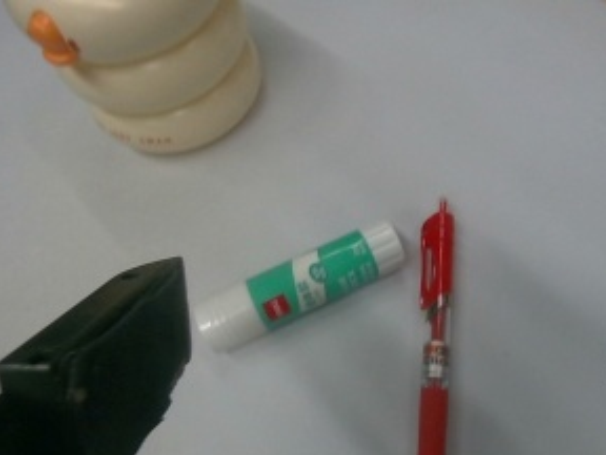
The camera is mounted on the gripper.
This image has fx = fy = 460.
Suppose I rotate this shot 90° counterclockwise to make it portrait. Will the pen at (438,230) sit higher or lower in the frame than the glue stick at (316,279)? -> Higher
Which direction, right or left, should a viewer glance to move from the glue stick at (316,279) over to the pen at (438,230) in this picture? -> Right
